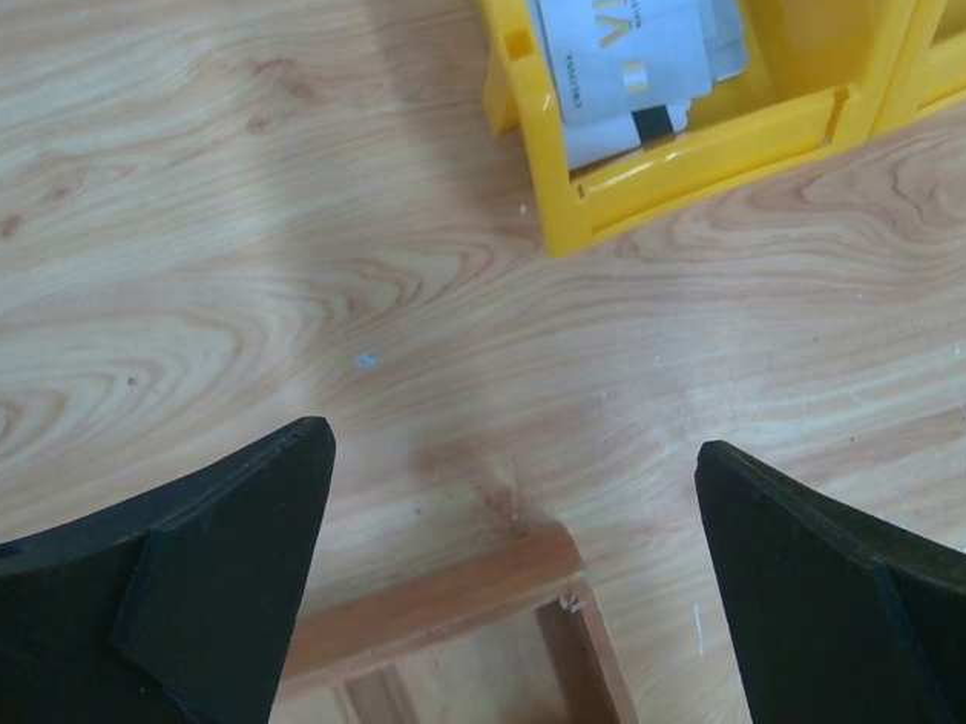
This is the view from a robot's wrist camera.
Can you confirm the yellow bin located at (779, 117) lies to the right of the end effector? yes
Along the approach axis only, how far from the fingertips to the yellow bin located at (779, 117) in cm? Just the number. 11.7
